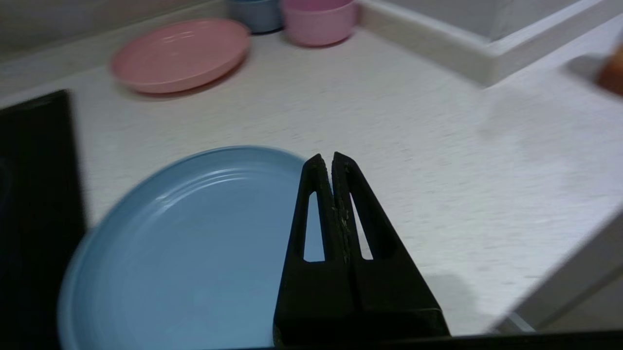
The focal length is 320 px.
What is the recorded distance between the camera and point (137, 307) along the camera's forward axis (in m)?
0.230

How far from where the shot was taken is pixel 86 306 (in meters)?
0.221

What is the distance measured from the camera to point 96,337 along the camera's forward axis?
0.690ft

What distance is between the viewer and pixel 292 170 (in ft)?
0.953

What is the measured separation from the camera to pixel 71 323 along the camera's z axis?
8.01 inches

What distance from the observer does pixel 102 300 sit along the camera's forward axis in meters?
0.229

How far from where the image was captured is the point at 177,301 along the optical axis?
23.3cm
